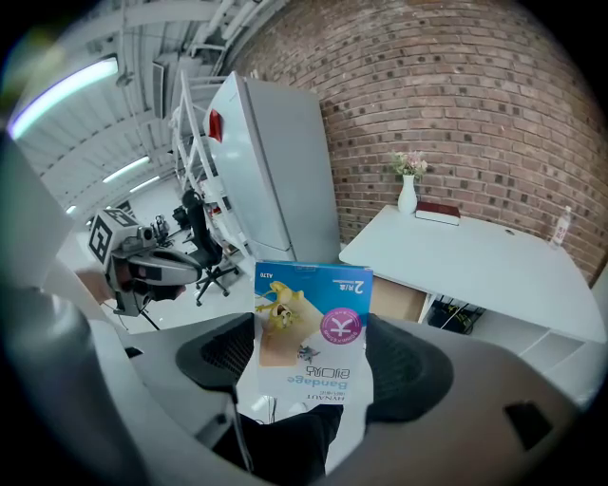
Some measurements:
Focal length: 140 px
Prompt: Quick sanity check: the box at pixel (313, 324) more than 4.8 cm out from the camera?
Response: Yep.

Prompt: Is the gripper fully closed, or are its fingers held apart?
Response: The gripper is partly open, with its fingers held apart around an object.

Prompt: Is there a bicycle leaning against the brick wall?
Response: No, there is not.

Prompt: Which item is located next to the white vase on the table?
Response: A dark red book-like object lies next to the white vase.

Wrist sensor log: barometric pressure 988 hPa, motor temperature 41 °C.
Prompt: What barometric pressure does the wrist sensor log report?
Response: The reported barometric pressure is 988 hPa.

